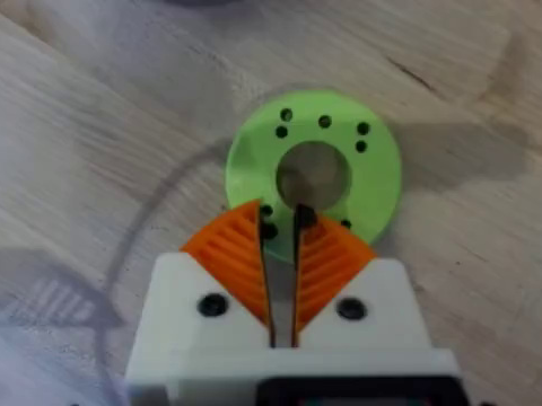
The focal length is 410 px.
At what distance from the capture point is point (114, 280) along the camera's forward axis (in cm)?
23.2

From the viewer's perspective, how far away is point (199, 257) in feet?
0.543

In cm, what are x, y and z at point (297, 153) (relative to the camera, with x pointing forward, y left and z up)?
(22.1, -1.4, 2.6)

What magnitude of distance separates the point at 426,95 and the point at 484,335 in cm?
13.5

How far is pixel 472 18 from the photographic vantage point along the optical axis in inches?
8.32

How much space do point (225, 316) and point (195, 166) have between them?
4.35 inches

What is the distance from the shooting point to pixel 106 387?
0.239 meters

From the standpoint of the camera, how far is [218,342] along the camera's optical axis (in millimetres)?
121

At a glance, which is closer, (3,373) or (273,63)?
(273,63)

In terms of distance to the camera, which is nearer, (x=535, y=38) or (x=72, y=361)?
(x=535, y=38)

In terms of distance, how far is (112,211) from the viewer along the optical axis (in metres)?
0.229

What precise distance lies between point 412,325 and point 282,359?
0.045 meters

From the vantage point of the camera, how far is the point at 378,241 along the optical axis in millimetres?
224

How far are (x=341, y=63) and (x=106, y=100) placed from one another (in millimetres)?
127

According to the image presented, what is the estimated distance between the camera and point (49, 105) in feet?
0.736

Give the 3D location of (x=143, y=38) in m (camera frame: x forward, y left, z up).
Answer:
(0.219, 0.068, 0.088)

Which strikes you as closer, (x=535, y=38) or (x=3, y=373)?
(x=535, y=38)

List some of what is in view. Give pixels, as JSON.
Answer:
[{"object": "green ring disc", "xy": [315, 169]}]
